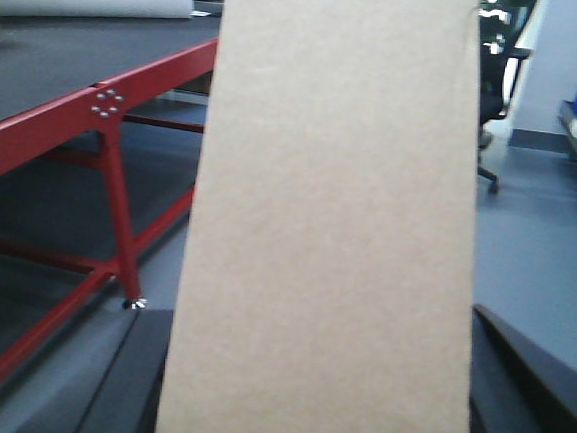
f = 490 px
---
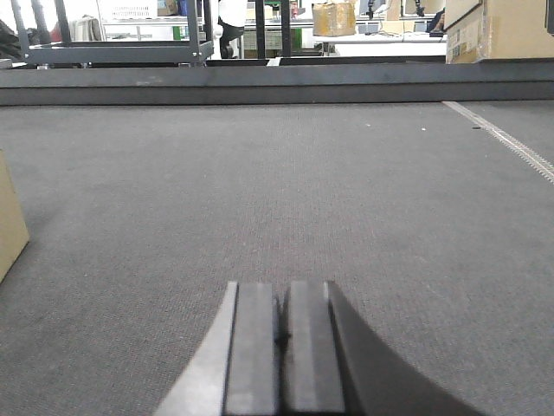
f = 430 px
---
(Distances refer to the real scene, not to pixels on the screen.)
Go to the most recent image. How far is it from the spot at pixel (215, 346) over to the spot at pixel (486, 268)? Just about 340 millimeters.
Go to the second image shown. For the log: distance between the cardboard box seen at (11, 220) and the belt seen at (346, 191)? That's roughly 354 millimeters.
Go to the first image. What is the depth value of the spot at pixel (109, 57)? The depth is 1513 millimeters.
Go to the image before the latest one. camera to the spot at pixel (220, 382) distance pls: Somewhere near 79 millimeters.
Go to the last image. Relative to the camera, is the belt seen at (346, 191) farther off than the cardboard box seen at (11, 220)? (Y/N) Y
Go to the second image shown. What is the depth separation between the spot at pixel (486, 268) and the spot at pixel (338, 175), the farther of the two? The spot at pixel (338, 175) sits 200 millimeters further back.
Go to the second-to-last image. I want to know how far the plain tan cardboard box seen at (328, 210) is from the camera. I'd say 82 millimeters.
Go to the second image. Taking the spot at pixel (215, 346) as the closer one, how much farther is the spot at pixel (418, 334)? Roughly 208 millimeters farther from the camera.
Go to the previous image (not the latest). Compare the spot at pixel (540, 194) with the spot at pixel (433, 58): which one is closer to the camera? Closer: the spot at pixel (433, 58)
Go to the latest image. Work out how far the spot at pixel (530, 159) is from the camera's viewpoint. It's 599 millimeters away.
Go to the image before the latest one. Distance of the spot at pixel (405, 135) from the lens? It's 83 millimeters away.
